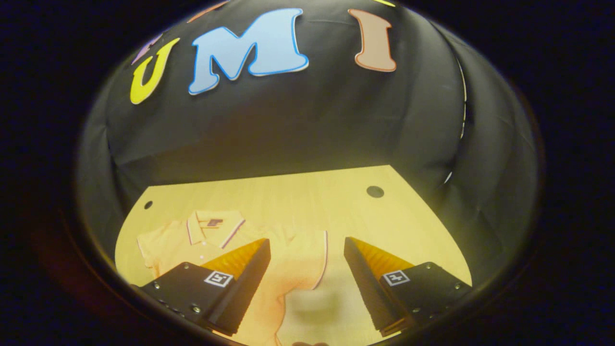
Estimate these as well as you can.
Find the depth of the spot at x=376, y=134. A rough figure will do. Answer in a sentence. The depth of the spot at x=376, y=134 is 47 centimetres.
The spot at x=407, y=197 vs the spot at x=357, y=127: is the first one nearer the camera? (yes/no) yes
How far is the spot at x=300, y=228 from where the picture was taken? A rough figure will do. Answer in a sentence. The distance between the lens and the spot at x=300, y=228 is 34 centimetres.
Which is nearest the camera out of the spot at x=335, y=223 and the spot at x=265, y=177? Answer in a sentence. Measured from the camera, the closer of the spot at x=335, y=223 and the spot at x=265, y=177 is the spot at x=335, y=223.
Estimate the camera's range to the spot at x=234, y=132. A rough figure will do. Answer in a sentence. Relative to the camera, the spot at x=234, y=132 sits at a depth of 41 centimetres.
